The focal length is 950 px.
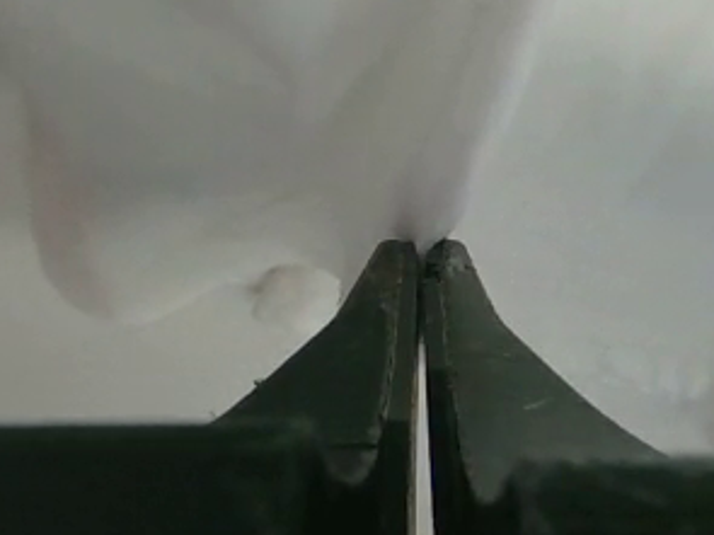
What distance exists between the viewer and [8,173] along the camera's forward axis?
0.214 m

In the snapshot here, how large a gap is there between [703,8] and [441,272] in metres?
0.084

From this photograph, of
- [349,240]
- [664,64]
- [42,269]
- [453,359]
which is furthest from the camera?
[42,269]

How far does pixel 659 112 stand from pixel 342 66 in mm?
67

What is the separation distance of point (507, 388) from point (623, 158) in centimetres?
12.8

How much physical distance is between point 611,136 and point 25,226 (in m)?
0.138

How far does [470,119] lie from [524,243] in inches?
2.12

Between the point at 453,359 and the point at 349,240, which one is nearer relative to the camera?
the point at 453,359

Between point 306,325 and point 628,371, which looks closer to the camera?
point 306,325

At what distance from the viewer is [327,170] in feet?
0.659

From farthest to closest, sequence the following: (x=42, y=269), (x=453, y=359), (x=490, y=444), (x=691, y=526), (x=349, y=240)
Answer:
(x=42, y=269) → (x=349, y=240) → (x=453, y=359) → (x=490, y=444) → (x=691, y=526)

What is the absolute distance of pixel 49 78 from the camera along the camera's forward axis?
0.189 m

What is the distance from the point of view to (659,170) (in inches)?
8.15

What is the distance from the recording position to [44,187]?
0.713ft

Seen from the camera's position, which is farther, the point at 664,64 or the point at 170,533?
the point at 664,64

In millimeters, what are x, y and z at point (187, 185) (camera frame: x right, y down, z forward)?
(-37, -18, 209)

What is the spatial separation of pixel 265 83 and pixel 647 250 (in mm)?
106

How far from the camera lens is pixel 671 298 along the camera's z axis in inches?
9.79

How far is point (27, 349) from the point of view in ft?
0.906

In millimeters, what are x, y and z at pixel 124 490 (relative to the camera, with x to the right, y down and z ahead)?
(-8, 8, 35)

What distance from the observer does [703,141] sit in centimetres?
19.9

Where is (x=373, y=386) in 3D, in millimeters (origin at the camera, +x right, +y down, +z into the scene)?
(2, 11, 90)

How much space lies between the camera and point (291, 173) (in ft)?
0.670
